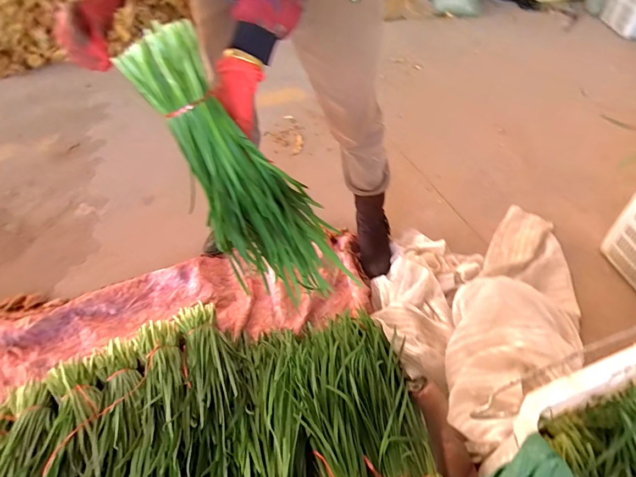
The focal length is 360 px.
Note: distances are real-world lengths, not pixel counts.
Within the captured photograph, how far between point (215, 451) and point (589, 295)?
43.75 inches

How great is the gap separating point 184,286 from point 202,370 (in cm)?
34.5

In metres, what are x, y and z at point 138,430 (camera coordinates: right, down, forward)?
(-0.367, 0.392, 0.727)

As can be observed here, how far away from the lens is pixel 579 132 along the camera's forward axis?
60.65 inches

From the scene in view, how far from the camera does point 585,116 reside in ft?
5.21

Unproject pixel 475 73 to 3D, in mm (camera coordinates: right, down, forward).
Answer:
(934, -975, 2102)

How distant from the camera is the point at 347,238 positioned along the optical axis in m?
1.17

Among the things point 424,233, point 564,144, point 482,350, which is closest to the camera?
point 482,350

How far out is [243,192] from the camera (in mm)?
538

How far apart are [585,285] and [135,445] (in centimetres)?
127.8

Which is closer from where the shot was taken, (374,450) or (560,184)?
(374,450)

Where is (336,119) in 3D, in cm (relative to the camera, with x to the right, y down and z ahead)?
(4.4, -29.1, 86.9)

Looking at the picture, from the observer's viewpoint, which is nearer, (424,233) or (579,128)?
(424,233)

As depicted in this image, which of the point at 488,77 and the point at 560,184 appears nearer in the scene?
the point at 560,184

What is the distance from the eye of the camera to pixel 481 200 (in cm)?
135.7

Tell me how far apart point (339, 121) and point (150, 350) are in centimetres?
72.0

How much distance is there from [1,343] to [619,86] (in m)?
2.94

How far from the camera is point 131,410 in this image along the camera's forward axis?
75.4 cm

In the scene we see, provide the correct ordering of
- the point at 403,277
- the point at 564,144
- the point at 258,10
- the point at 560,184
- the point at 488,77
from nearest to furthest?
the point at 258,10
the point at 403,277
the point at 560,184
the point at 564,144
the point at 488,77

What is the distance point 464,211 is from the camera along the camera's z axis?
4.289ft

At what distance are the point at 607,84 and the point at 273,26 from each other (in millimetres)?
2225

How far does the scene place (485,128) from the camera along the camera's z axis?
161.3cm

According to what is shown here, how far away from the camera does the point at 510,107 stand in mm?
1677
